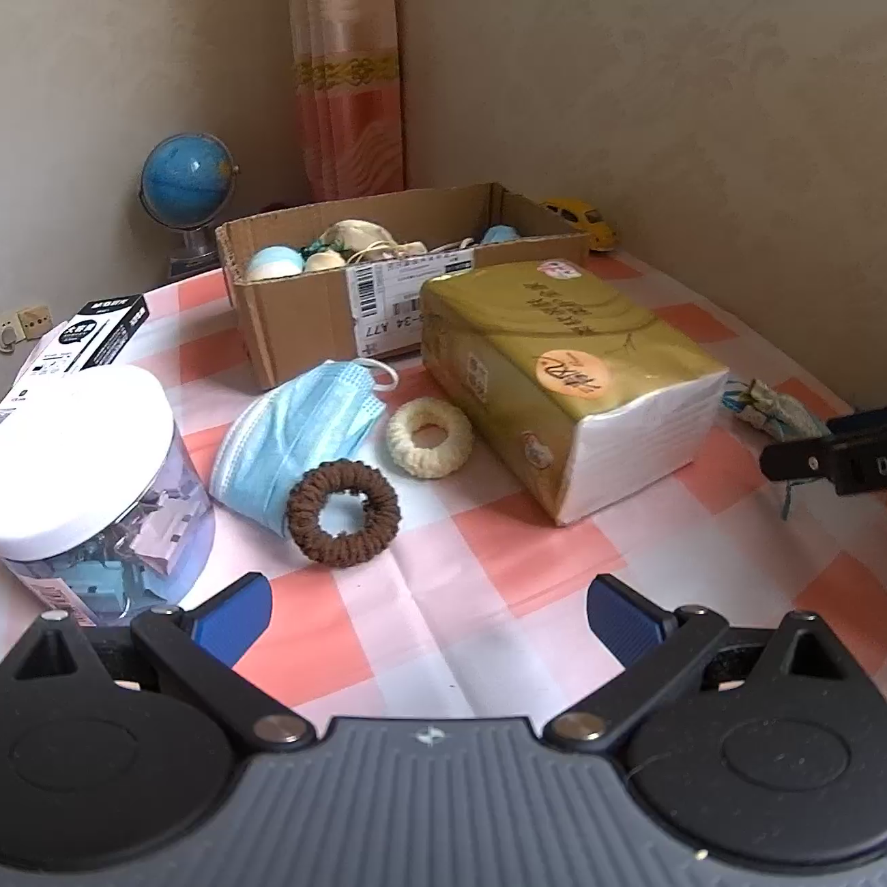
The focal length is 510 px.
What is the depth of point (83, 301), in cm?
101.1
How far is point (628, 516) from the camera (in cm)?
21.5
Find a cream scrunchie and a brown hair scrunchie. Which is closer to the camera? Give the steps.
Cream scrunchie: at (448, 457), depth ≈ 23.1 cm
Brown hair scrunchie: at (342, 475), depth ≈ 20.0 cm
Comparison: 20.0 < 23.1
Answer: brown hair scrunchie
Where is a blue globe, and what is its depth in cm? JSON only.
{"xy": [187, 180], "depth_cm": 81.2}
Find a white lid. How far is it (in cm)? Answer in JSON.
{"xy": [77, 454], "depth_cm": 15.4}
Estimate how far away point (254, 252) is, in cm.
34.2
